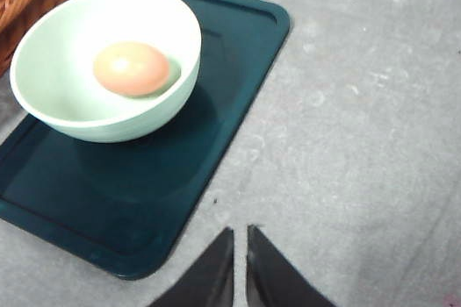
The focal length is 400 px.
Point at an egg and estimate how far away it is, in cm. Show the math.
Location: (131, 68)
Opposite edges: (93, 68), (169, 68)
Size in the image = 169 − 93 = 76 px
Physical size ≈ 5.8 cm
Depth = focal length × physical size ÷ size in the image = 400 × 5.8 ÷ 76 = 30.5 cm
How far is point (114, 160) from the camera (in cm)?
30.1
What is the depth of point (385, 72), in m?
0.329
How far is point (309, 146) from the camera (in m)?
0.298
